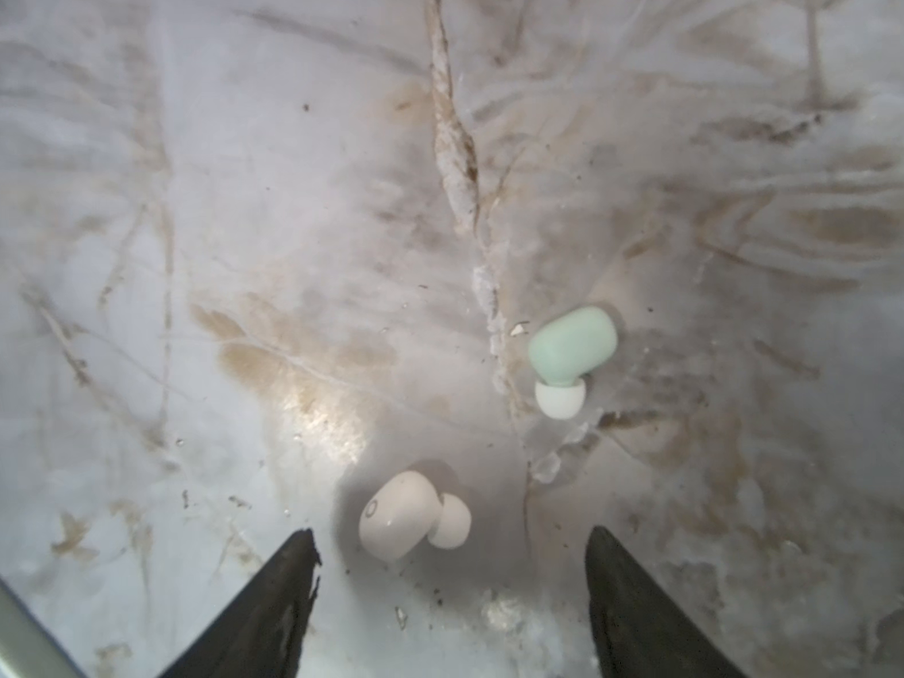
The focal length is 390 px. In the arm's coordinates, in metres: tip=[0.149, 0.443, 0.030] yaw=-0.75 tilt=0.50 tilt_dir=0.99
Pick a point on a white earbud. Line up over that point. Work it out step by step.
White earbud: pixel (400, 518)
Spot straight below the gripper: (450, 527)
Offset right in the image ≈ -0.013 m
Offset up in the image ≈ 0.005 m
Image right, in the arm's axes = (cos(yaw), sin(yaw)) = (cos(-0.75), sin(-0.75)) = (0.732, -0.682)
Image up, in the arm's axes = (-sin(yaw), cos(yaw)) = (0.682, 0.732)
Move = offset right × image right + offset up × image up = -0.013 × (0.732, -0.682) + 0.005 × (0.682, 0.732) = (-0.006, 0.013) m
Goal = tip + move = (0.149, 0.443) + (-0.006, 0.013) = (0.143, 0.456) m
Distance to move = √((-0.006)² + 0.013²) = 0.014 m
Lined up before the move (within 0.02 m)? 0.014 < 0.02, so yes
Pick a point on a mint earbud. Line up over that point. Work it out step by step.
Mint earbud: pixel (572, 346)
Spot straight below the gripper: (450, 527)
Offset right in the image ≈ 0.031 m
Offset up in the image ≈ 0.046 m
Image right, in the arm's axes = (cos(yaw), sin(yaw)) = (cos(-0.75), sin(-0.75)) = (0.732, -0.682)
Image up, in the arm's axes = (-sin(yaw), cos(yaw)) = (0.682, 0.732)
Move = offset right × image right + offset up × image up = 0.031 × (0.732, -0.682) + 0.046 × (0.682, 0.732) = (0.054, 0.013) m
Goal = tip + move = (0.149, 0.443) + (0.054, 0.013) = (0.203, 0.456) m
Distance to move = √(0.054² + 0.013²) = 0.056 m
Lined up before the move (within 0.02 m)? 0.056 ≥ 0.02, so no
